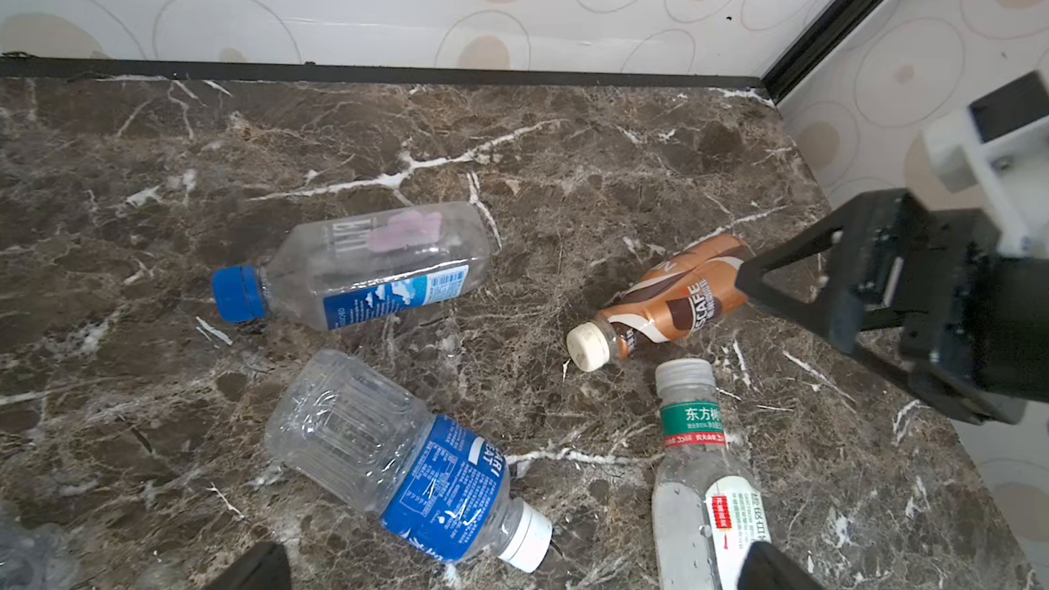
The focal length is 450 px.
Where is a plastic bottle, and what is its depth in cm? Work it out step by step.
Pixel: (392, 457)
Opposite edges: (287, 390), (544, 554)
Size in pixels = sqrt((544 - 287)^2 + (554 - 390)^2) = 305 px
True size: about 15.9 cm
Depth = focal length * true size / size in pixels = 450 * 15.9 / 305 = 23.5 cm
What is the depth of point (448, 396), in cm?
31.2
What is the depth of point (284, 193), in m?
0.328
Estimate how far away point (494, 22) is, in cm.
43.2
